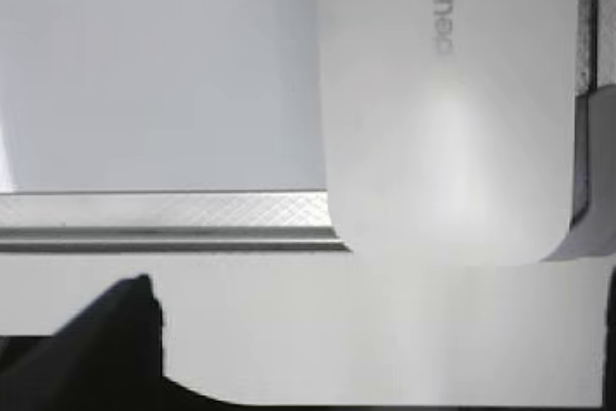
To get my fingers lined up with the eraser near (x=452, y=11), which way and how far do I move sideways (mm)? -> 22 millimetres to the right.
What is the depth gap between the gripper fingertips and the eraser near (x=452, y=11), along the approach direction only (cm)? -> 11.5 centimetres.
